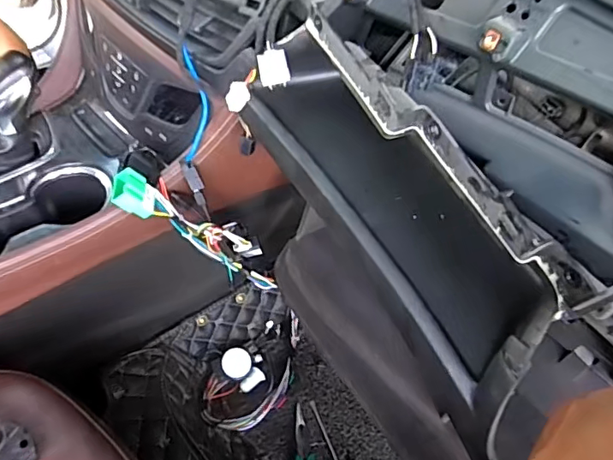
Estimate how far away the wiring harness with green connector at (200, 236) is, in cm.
60.6
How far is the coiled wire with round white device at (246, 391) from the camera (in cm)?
84.4
